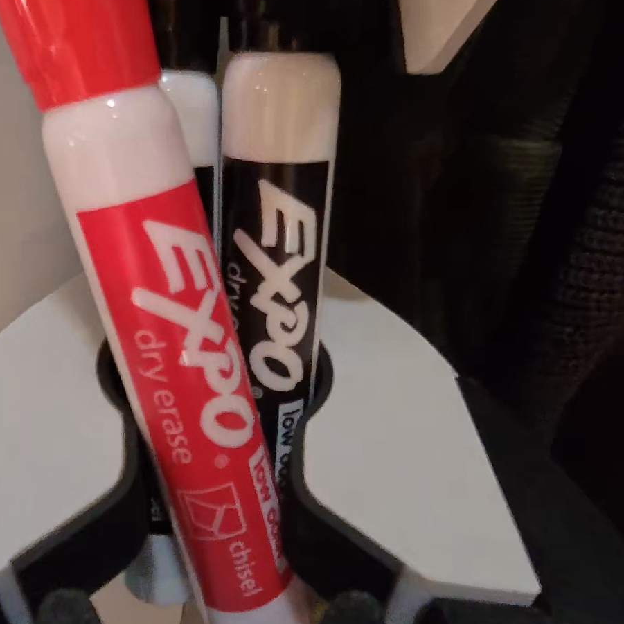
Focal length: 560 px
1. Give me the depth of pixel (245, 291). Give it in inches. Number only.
3.3
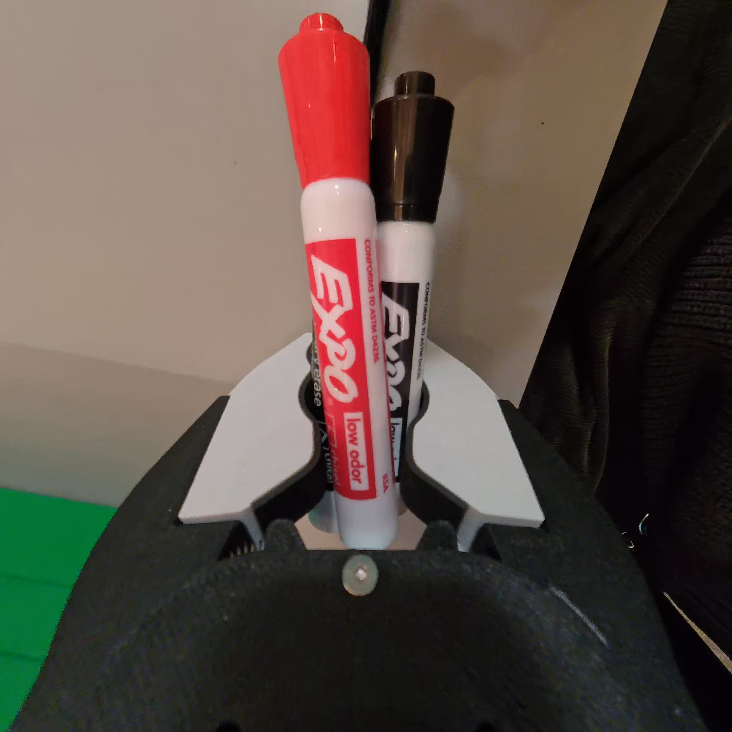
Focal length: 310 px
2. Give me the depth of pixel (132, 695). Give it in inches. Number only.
1.5
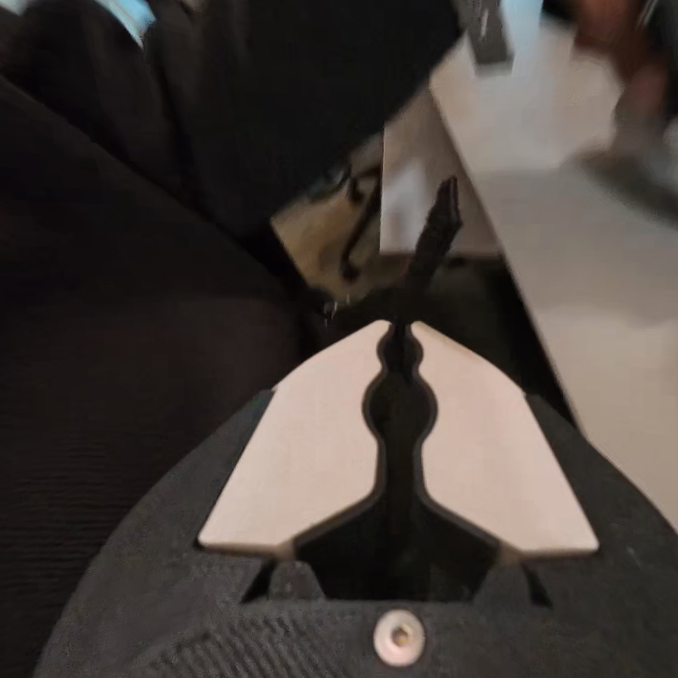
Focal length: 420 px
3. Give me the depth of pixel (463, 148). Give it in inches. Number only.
11.8
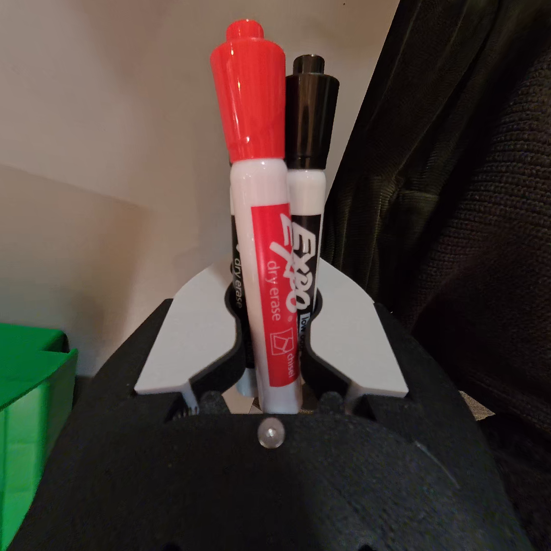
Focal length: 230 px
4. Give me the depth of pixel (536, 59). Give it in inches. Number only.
6.2
